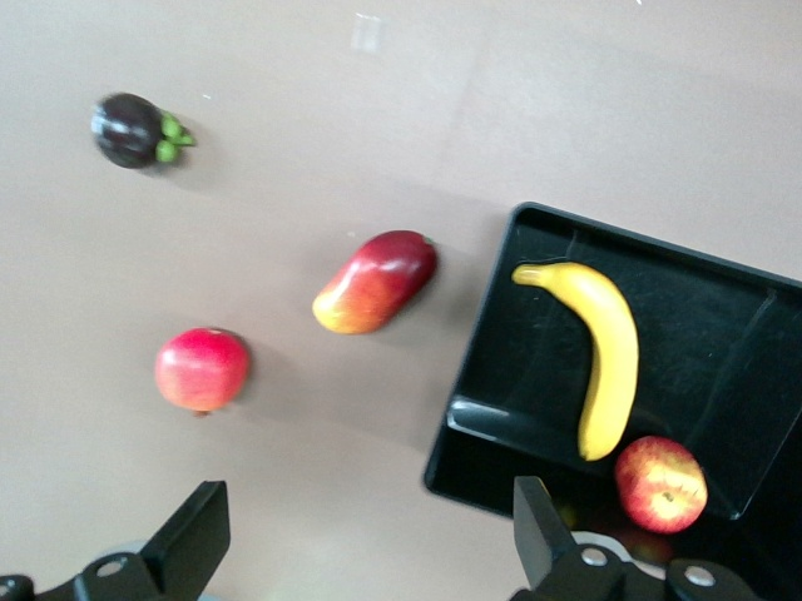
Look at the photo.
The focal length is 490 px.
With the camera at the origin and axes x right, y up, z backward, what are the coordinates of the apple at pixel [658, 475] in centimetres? (21.1, -14.1, -40.2)
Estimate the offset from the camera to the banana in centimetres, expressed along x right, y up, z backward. (14.8, 1.2, -39.5)
